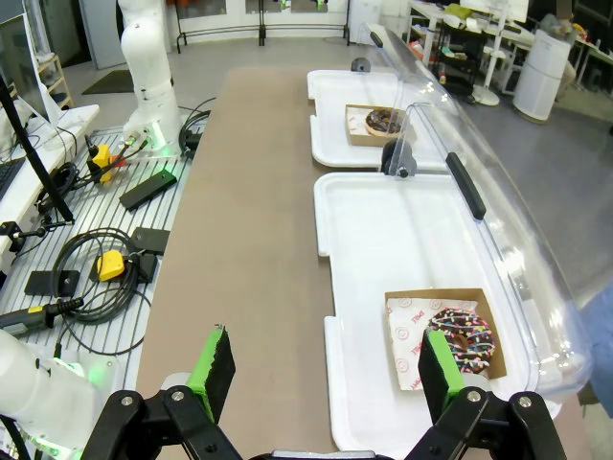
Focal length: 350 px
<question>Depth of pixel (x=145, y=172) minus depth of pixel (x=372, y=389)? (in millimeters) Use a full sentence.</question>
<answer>How much farther pixel (x=145, y=172) is than pixel (x=372, y=389) from the camera: 499 millimetres.</answer>
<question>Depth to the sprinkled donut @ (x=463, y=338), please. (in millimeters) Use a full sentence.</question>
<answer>The camera sees the sprinkled donut @ (x=463, y=338) at a depth of 377 millimetres.</answer>
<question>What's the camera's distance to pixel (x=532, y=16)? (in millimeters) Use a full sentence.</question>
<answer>Looking through the camera, pixel (x=532, y=16) is about 2631 millimetres away.</answer>
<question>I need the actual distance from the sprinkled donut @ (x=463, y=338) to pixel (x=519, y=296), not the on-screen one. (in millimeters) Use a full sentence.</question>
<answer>The real-world distance between the sprinkled donut @ (x=463, y=338) and pixel (x=519, y=296) is approximately 142 millimetres.</answer>
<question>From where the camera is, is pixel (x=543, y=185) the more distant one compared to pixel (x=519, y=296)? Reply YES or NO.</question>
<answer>YES.</answer>
